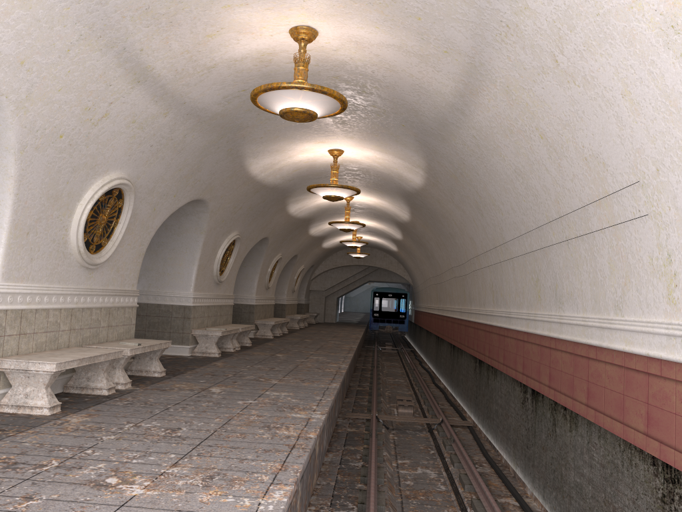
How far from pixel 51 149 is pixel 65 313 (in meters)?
2.06

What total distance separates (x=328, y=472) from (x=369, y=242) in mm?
19887

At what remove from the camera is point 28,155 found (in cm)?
557

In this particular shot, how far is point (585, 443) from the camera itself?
568 cm

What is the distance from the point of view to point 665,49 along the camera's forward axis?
10.7 ft

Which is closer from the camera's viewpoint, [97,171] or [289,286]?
[97,171]

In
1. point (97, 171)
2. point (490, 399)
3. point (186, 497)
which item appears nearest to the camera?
point (186, 497)

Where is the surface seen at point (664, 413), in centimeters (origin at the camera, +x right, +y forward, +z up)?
(217, 397, -105)

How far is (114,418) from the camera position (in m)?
5.65

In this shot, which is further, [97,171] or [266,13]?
[97,171]

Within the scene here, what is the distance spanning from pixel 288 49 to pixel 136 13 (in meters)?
1.87

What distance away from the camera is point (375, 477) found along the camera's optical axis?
7.35m

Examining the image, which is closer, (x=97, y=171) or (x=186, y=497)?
(x=186, y=497)

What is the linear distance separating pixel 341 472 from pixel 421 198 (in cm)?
631

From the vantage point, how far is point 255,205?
1303 centimetres

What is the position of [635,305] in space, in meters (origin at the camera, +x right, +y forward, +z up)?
(2.22, 4.45, -0.37)

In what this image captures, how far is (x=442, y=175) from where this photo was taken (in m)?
9.62

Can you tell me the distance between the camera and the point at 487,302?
10465 mm

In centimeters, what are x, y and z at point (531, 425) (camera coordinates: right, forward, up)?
(245, 759, -218)

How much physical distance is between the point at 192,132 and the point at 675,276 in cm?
612

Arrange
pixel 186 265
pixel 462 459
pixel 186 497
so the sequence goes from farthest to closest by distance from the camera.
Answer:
pixel 186 265 → pixel 462 459 → pixel 186 497

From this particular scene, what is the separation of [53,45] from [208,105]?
2.69m

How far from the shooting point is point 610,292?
4929 millimetres
